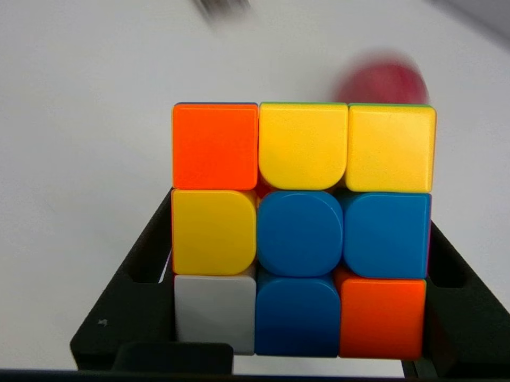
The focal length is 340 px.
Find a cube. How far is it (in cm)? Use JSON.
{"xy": [291, 167], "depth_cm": 8.2}
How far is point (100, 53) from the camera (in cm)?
35.5
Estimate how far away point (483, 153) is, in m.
0.339
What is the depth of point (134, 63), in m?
0.354
